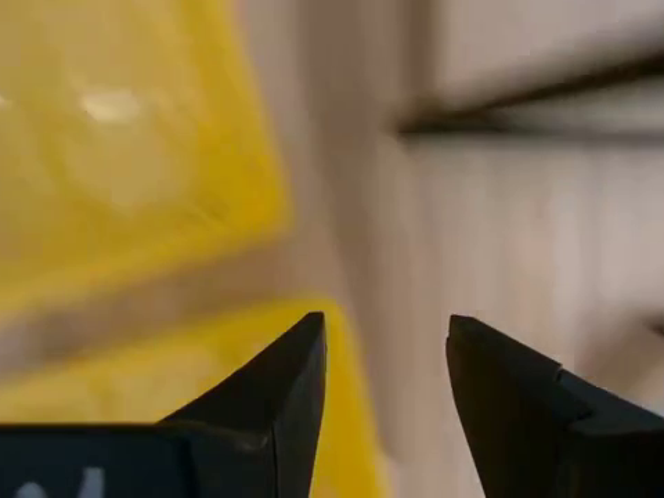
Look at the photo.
So how far away from us is point column 213, row 108 in this picture? A rough figure will do. Write numbers in words.
Nineteen centimetres.
Which object lies further away from the lens, point column 390, row 374 or point column 71, row 145?
Point column 390, row 374.
Looking at this photo, what's the depth of point column 440, row 244? A rough figure will do. Write numbers in words.
Twenty-two centimetres.
